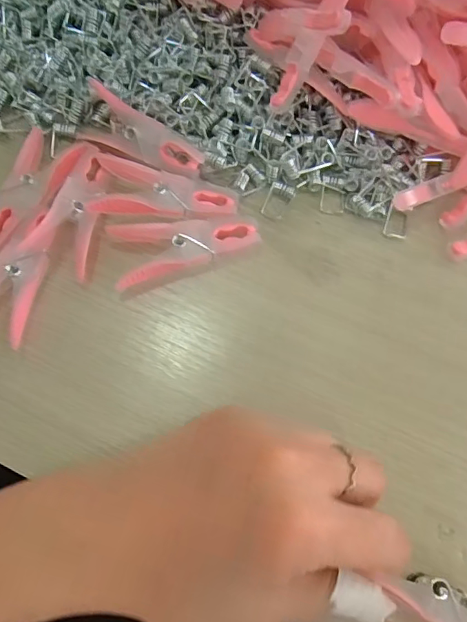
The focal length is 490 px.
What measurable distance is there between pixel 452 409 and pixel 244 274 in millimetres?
124

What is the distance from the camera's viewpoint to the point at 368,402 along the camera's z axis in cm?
24.2

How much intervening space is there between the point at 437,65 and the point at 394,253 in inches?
4.26

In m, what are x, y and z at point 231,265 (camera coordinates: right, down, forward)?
(-0.001, -0.024, 0.267)

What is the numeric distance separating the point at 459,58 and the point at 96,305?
9.50 inches

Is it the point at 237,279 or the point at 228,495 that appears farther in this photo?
the point at 237,279

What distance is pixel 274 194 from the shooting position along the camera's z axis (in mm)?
283

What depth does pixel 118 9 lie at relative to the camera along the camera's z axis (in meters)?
0.30

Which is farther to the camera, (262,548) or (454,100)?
(454,100)

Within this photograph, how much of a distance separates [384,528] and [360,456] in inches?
1.03

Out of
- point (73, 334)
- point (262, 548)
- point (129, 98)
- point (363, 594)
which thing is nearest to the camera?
point (262, 548)

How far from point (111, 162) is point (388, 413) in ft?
0.66

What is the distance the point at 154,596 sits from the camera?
0.17 m

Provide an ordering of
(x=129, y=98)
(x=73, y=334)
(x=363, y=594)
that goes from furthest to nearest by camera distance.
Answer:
(x=129, y=98)
(x=73, y=334)
(x=363, y=594)

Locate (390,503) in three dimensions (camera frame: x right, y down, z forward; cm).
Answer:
(7.1, 8.7, 22.3)

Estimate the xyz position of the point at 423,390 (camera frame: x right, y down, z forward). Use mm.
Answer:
(94, 39, 244)

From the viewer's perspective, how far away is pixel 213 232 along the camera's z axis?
26.6 centimetres

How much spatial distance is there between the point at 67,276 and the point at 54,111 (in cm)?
10.9

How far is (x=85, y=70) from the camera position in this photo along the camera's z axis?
0.30 metres

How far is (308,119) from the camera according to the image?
0.952 feet

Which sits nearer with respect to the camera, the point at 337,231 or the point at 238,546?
the point at 238,546

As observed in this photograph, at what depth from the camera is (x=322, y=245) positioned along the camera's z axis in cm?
27.2

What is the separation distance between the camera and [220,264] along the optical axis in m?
0.27
